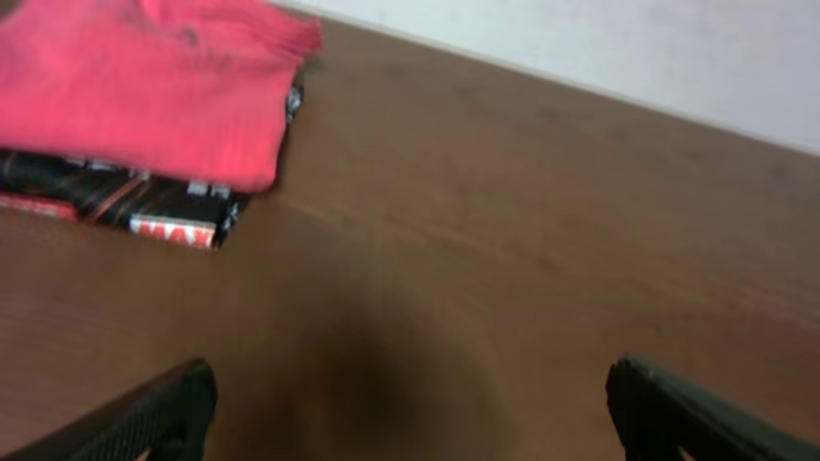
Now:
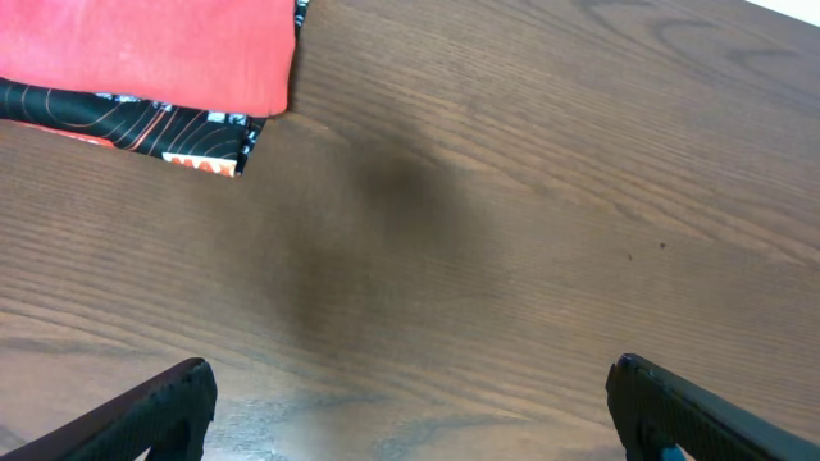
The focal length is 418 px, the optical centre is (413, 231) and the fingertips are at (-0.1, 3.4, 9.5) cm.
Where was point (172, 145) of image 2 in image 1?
[143, 211]
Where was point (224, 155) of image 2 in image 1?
[202, 220]
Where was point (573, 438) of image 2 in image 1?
out of view
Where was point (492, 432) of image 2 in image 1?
out of view
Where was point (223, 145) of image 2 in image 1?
[202, 213]
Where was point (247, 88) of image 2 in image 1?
[235, 157]
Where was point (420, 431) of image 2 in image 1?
out of view
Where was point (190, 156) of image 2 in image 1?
[162, 221]
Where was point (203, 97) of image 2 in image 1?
[185, 163]
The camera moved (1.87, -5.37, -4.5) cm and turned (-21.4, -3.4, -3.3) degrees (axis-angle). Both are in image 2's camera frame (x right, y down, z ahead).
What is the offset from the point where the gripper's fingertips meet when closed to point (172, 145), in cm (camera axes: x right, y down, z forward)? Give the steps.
Match in image 1: (143, 211)
Lens distortion: small
Without the rotation = (143, 211) rotated by (21.4, 3.4, 3.3) degrees = (159, 31)
Parallax in y = 31 - 145 = -114 px
Pixels from centre = 31 - 231 = -200 px
Depth = (focal length * move down - pixels from centre * move ahead) / parallax = (418 * (-5.37) - (-200) * (-4.5)) / (-114) = (-2244.66 - 900) / (-114) = -3144.66 / (-114) = 27.6 cm
Right of the camera ~ -16.1 cm
Down from the camera ~ -5.7 cm
From the fingertips = (right, down, depth) - fingertips = (-16.1, -5.7, 27.6) - (-0.1, 3.4, 9.5) = (-16.0, -9.1, 18.1) cm
Between the fingers? no
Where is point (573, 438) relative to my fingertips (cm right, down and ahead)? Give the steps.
Match in image 1: out of view, so can't triangulate
Estimated depth ~ 29.9 cm
Right of the camera ~ 11.6 cm
Down from the camera ~ 15.0 cm
From the fingertips = (right, down, depth) - fingertips = (11.6, 15.0, 29.9) - (-0.1, 3.4, 9.5) = (11.7, 11.6, 20.4) cm
Between the fingers? no
